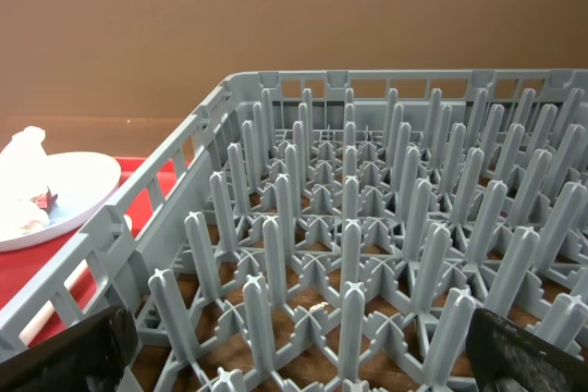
Depth of the plate at (73, 185) from the viewer?
Answer:
around 43.4 centimeters
Should the end effector go left or right so it's aligned with the plate at (73, 185)?
Answer:
left
